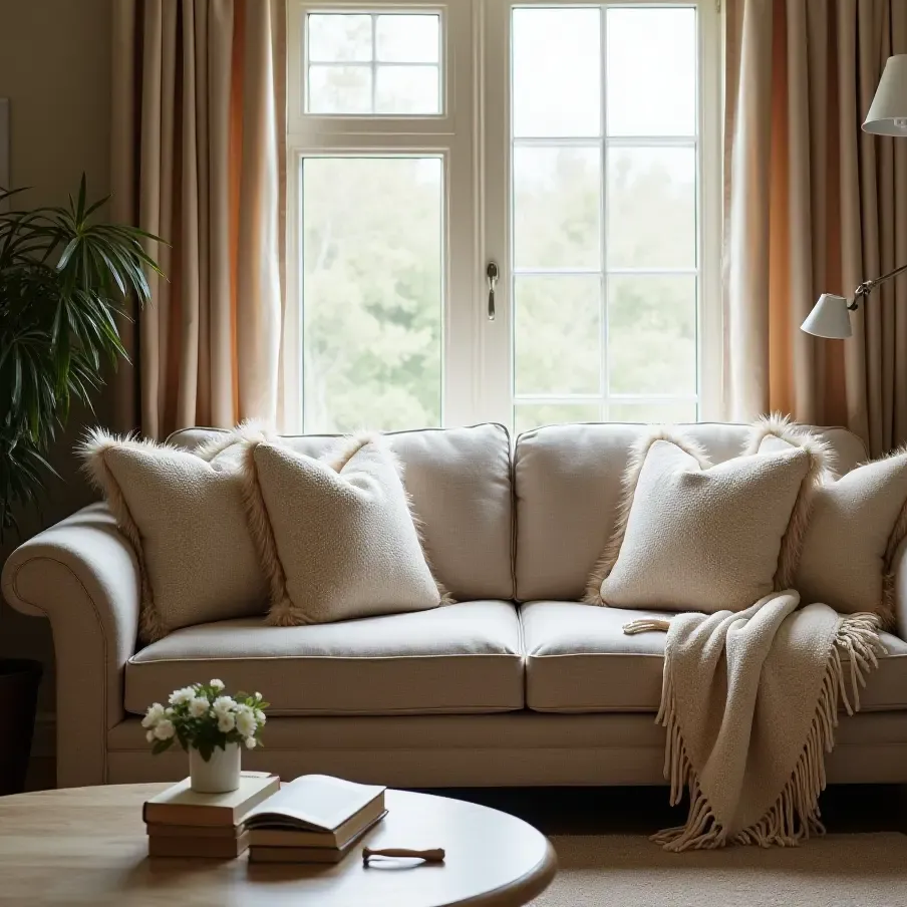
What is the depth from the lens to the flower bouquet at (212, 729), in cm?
175.8
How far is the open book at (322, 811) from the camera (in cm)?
172.0
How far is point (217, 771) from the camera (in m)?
1.778
